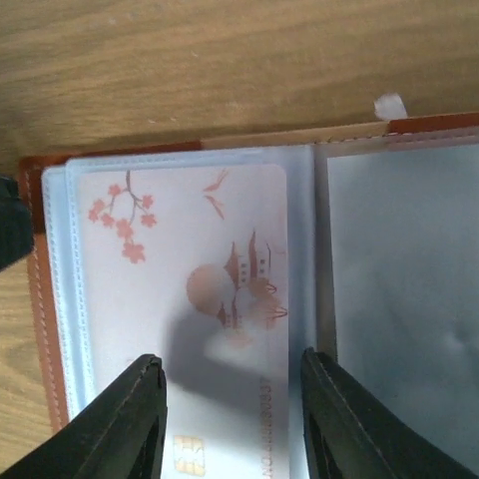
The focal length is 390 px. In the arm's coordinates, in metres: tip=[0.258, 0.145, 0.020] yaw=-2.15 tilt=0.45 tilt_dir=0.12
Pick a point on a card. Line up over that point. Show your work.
Card: pixel (185, 244)
Spot straight below the gripper: (234, 375)
Offset right in the picture ≈ -0.011 m
Offset up in the picture ≈ 0.032 m
Picture right, in the arm's axes = (cos(yaw), sin(yaw)) = (cos(-2.15), sin(-2.15)) = (-0.547, -0.837)
Picture up, in the arm's axes = (-sin(yaw), cos(yaw)) = (0.837, -0.547)
Move = offset right * picture right + offset up * picture up = -0.011 * (-0.547, -0.837) + 0.032 * (0.837, -0.547) = (0.033, -0.008) m
Target = tip + move = (0.258, 0.145) + (0.033, -0.008) = (0.291, 0.137) m
Distance to move = sqrt(0.033^2 + (-0.008)^2) = 0.034 m
Already lined up (within 0.02 m)? 0.034 >= 0.02, so no
